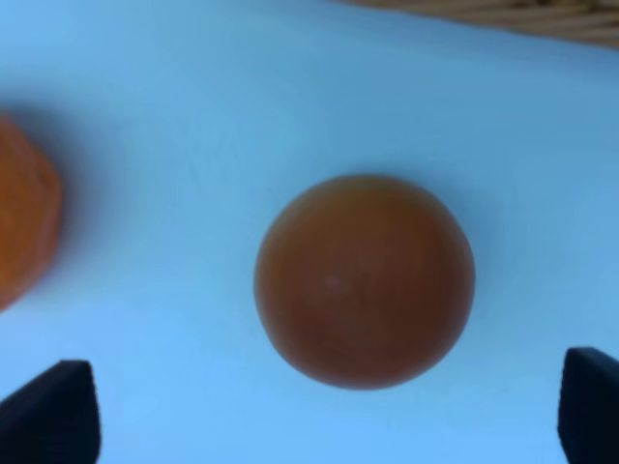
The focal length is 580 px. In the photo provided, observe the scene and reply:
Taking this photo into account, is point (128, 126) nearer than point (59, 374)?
No

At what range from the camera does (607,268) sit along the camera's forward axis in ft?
0.690

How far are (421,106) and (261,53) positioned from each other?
0.061 meters

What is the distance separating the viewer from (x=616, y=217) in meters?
0.210

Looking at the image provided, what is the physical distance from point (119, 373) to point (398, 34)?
0.524 ft

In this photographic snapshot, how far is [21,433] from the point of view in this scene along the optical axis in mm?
90

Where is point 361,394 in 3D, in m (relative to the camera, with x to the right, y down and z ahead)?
(0.019, 0.058, 0.213)

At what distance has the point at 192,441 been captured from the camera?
0.214m

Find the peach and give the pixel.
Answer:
(366, 280)

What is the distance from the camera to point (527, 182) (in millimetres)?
211

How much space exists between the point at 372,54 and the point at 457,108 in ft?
0.119

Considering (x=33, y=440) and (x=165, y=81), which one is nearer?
(x=33, y=440)

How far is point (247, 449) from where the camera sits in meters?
0.214

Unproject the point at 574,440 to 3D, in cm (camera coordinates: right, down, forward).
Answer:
(5.3, 4.0, 11.6)

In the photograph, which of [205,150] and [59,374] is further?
[205,150]

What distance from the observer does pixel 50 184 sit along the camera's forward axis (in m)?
0.197

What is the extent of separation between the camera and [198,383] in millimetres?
214

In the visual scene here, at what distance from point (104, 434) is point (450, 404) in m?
0.126
